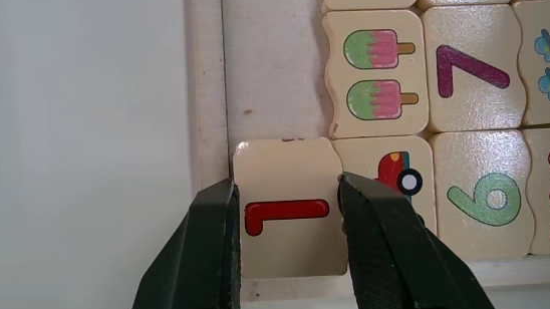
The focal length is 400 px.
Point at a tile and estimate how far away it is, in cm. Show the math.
Pixel: (476, 87)
Edge pixels: (470, 6), (479, 130)
Apparent span = √((479 − 470)² + (130 − 6)²) = 124 px
Actual span ≈ 3.5 cm
Depth = focal length × actual span / apparent span = 400 × 3.5 / 124 = 11.3 cm
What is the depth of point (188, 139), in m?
0.109
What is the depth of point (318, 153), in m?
0.100
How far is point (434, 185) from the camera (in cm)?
11.2
